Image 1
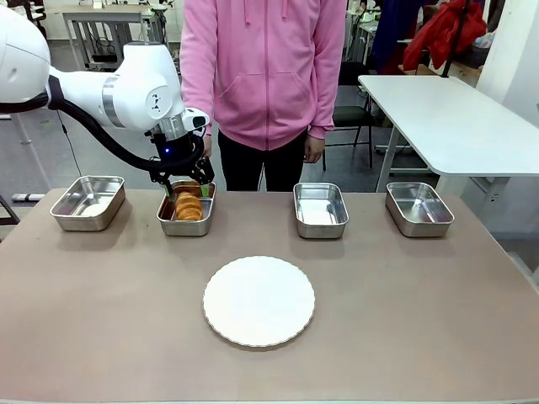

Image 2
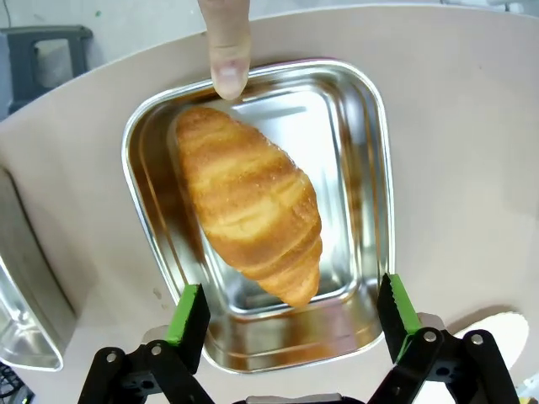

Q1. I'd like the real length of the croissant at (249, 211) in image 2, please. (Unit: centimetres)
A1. About 12 cm

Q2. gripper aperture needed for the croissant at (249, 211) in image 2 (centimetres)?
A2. About 6 cm

